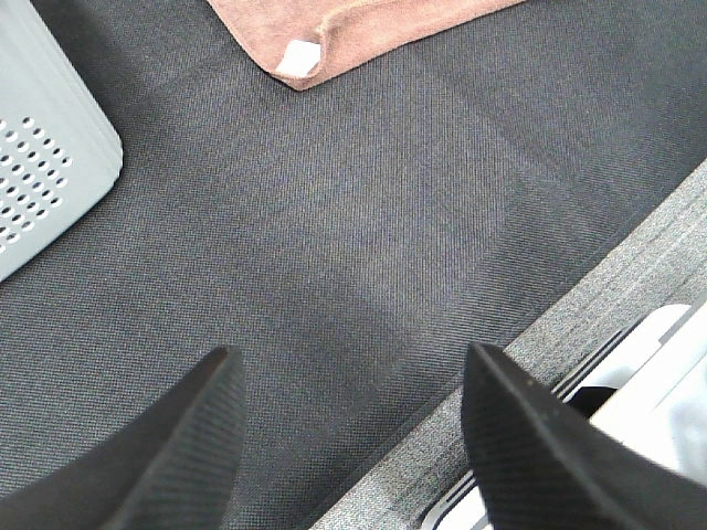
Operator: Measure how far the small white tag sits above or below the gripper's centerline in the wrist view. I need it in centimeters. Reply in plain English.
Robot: Relative to where the jaws point in the wrist view, the small white tag is 6 cm up.
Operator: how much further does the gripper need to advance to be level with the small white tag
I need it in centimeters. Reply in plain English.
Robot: The small white tag lies ahead of the gripper tips, along the gripper axis, by 32 cm.
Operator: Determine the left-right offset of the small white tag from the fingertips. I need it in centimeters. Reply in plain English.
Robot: The left/right gap between the gripper fingers and the small white tag measures 3 cm to the left.
